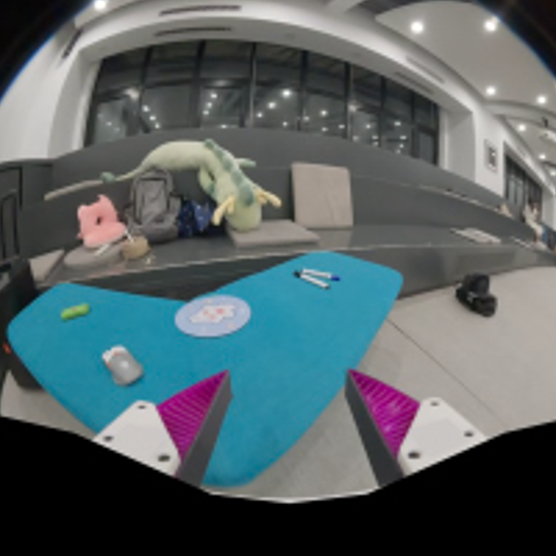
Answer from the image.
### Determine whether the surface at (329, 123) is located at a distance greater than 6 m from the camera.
Nope.

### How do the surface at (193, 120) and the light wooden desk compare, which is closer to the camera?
The camera can't see the light wooden desk from here.

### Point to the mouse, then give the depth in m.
(126, 365), 0.38 m

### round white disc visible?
Yep.

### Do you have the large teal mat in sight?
Yep.

